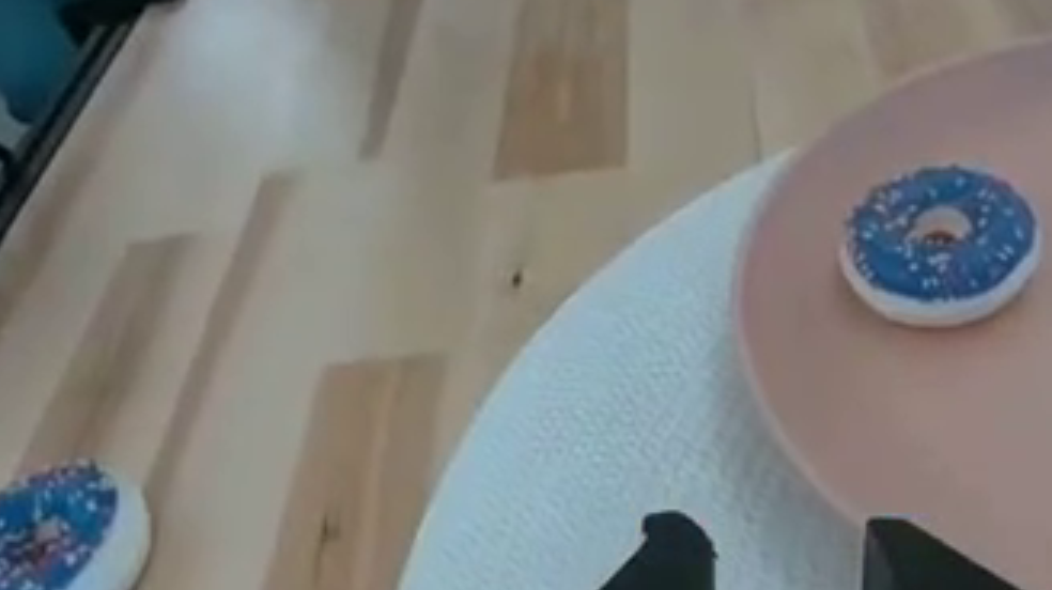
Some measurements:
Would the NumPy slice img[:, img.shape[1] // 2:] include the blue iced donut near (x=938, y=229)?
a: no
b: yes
b
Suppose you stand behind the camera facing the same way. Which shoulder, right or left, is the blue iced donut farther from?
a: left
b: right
a
